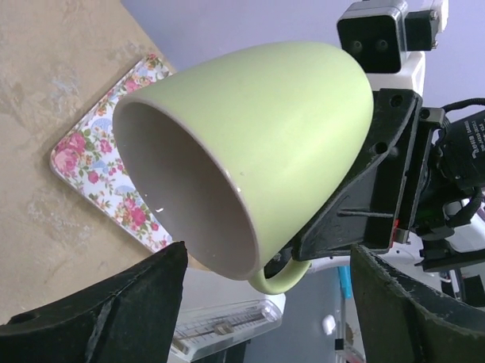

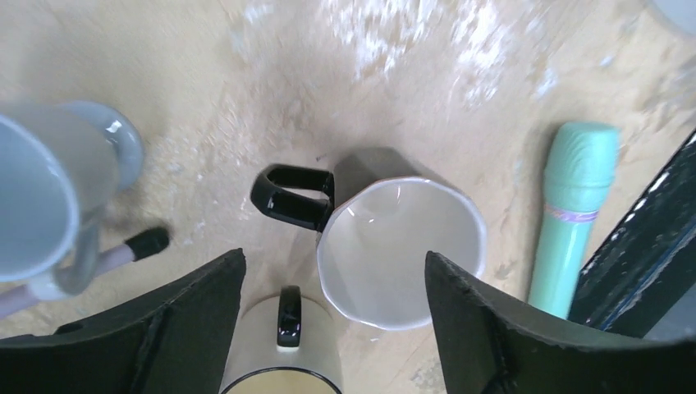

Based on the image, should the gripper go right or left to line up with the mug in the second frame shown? right
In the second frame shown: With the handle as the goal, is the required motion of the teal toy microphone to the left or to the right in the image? left
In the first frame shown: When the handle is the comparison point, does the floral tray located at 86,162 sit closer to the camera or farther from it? farther
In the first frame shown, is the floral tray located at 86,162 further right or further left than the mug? left
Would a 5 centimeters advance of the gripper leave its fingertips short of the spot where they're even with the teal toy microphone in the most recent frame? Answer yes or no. yes
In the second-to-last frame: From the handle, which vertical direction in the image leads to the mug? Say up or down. up
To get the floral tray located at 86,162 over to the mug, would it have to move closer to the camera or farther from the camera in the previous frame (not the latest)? closer
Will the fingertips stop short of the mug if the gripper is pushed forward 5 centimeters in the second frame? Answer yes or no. yes
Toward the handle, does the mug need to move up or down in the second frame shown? down
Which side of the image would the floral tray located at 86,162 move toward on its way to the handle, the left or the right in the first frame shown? right
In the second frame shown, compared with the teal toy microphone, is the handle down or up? down
